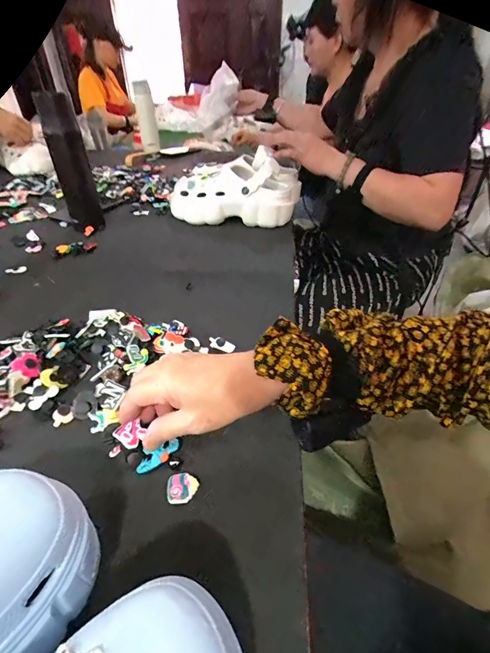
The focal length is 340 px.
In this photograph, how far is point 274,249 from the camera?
25.97 inches

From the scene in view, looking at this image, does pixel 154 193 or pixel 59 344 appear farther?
pixel 154 193

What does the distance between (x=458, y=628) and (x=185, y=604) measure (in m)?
0.37

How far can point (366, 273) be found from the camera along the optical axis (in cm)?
88.4

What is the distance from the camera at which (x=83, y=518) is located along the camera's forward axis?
0.20 m

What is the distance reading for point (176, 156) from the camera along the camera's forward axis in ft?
4.24

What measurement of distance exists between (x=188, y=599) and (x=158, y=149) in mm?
1466

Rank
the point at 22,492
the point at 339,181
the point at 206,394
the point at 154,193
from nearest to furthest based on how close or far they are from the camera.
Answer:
the point at 22,492 < the point at 206,394 < the point at 339,181 < the point at 154,193

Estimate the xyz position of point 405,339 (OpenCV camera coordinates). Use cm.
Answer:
(13.7, 1.1, 28.7)

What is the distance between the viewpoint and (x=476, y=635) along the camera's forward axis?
0.35 metres

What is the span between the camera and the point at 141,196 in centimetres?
86.2

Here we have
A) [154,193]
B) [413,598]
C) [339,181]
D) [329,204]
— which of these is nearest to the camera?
[413,598]

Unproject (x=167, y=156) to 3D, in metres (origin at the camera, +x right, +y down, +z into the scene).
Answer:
(-0.296, -0.651, 1.287)

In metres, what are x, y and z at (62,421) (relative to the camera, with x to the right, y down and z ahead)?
(-0.178, 0.093, 0.329)

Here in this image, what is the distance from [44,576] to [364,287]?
859mm

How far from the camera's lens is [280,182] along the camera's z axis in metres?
0.73

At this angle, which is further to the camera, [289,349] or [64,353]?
[64,353]

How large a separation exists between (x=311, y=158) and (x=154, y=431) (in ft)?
2.39

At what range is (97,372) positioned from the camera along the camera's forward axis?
1.244 ft

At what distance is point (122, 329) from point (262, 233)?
382 millimetres

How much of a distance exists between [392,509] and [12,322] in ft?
2.29

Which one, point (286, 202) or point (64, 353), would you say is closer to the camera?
point (64, 353)

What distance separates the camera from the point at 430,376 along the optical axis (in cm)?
27.5
